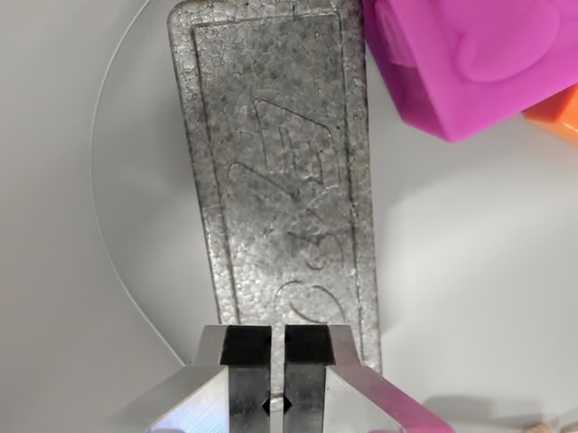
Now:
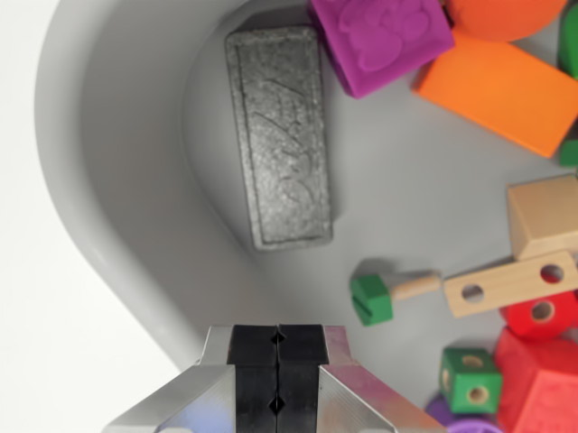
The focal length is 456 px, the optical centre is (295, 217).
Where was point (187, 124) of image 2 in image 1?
[110, 181]
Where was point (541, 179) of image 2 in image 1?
out of view
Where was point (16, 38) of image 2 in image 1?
out of view
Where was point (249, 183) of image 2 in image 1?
[225, 292]
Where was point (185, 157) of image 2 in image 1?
[109, 239]
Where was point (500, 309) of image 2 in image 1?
out of view
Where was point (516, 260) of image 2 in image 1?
out of view
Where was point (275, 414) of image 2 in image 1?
moved
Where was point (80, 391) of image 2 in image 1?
out of view
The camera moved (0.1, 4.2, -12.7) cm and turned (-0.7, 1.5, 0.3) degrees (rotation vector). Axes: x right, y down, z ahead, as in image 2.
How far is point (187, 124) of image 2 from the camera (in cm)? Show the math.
In image 1: (110, 181)
Lens distortion: small
Corrected for the turn = (110, 181) rotated by (0.7, -1.5, -0.3) degrees = (96, 176)
Disparity in x = 96 - 187 = -91 px
Pixels from centre = 96 - 295 = -199 px
Depth = (focal length * move right - pixels from centre * move ahead) / disparity = (456 * 0.1 - (-199) * (-12.7)) / (-91) = (45.6 - 2527.3) / (-91) = -2481.7 / (-91) = 27.3 cm
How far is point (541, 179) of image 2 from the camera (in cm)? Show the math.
In image 1: out of view, so can't triangulate
Depth ≈ 29.9 cm
